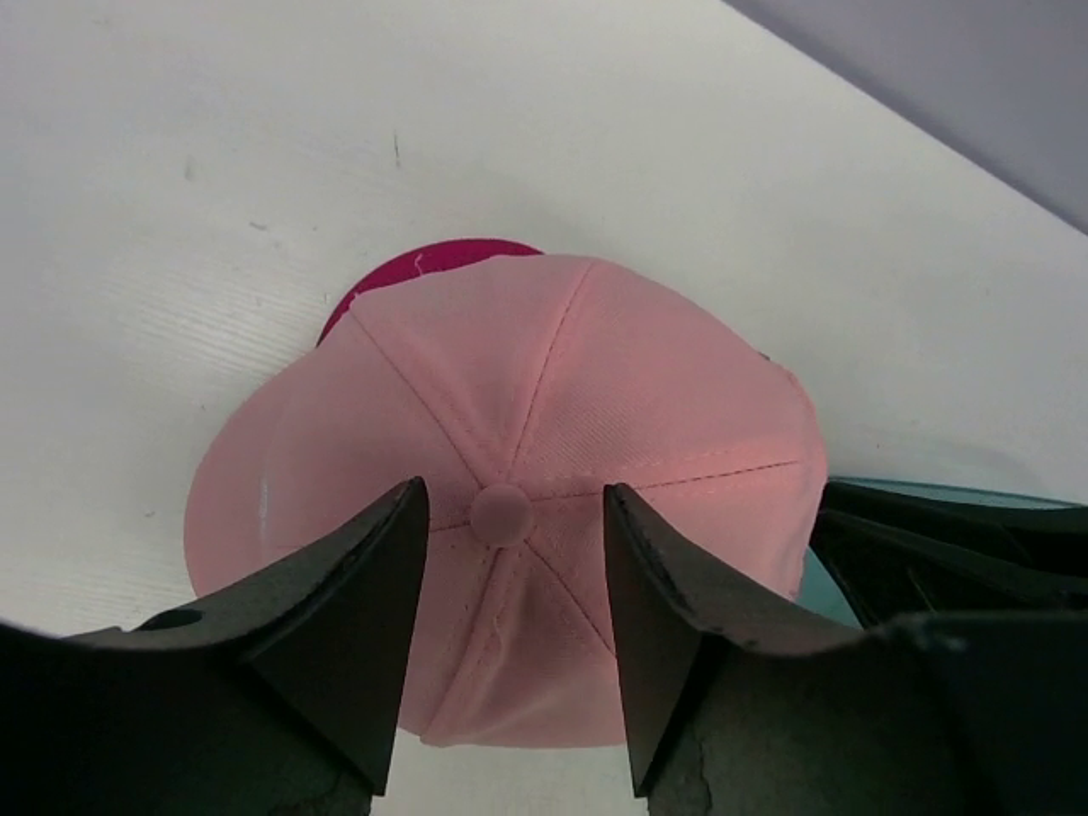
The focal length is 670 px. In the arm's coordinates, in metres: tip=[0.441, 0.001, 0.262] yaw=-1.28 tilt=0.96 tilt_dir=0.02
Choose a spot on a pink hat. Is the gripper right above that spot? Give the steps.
Pink hat: at (527, 383)
Spot straight below the gripper: (500, 487)
Error right in the image ≈ 0.010 m
Error up in the image ≈ 0.026 m
Image right, in the arm's axes = (cos(yaw), sin(yaw)) = (cos(-1.28), sin(-1.28)) = (0.287, -0.958)
Image up, in the arm's axes = (-sin(yaw), cos(yaw)) = (0.958, 0.287)
Move = error right × image right + error up × image up = 0.010 × (0.287, -0.958) + 0.026 × (0.958, 0.287) = (0.028, -0.002) m
New position = tip + move = (0.441, 0.001) + (0.028, -0.002) = (0.469, -0.001) m
Distance to move = √(0.028² + (-0.002)²) = 0.028 m
Lined up (within 0.02 m)? 0.028 ≥ 0.02, so no
